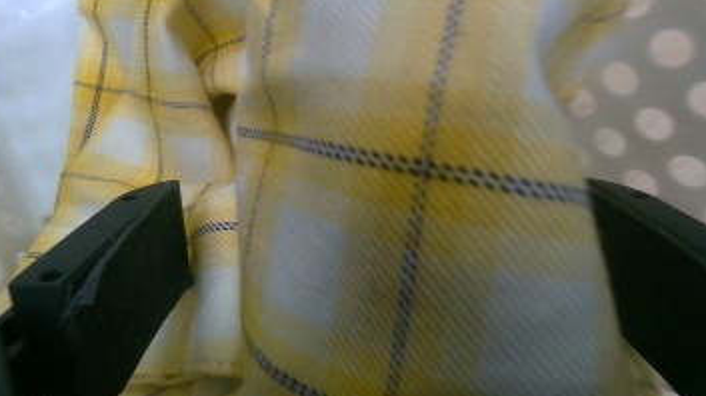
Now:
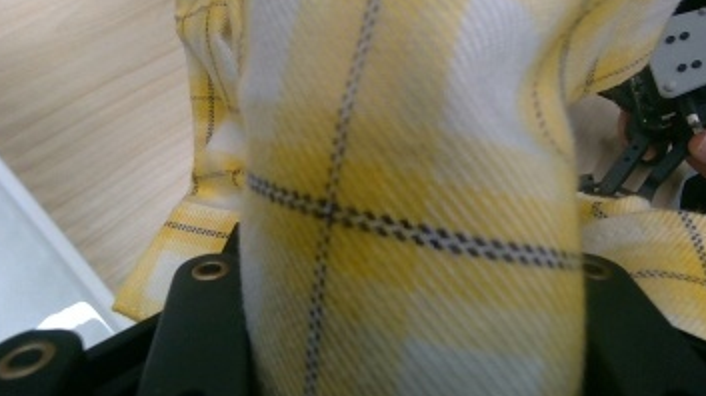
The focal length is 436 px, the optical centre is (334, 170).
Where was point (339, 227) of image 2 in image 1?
moved
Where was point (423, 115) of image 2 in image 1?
moved
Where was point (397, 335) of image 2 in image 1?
moved
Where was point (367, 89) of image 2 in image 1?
moved
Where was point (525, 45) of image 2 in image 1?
moved
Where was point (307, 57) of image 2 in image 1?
moved
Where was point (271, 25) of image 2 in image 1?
moved
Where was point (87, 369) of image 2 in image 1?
on the gripper
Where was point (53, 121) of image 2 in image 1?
out of view
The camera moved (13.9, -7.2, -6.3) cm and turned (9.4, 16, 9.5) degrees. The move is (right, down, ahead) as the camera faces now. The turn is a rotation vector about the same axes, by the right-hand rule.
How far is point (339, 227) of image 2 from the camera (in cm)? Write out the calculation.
In image 1: it moved, so can't triangulate
Estimated depth ≈ 5.9 cm
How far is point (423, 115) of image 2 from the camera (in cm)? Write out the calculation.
In image 1: it moved, so can't triangulate
Estimated depth ≈ 5.5 cm
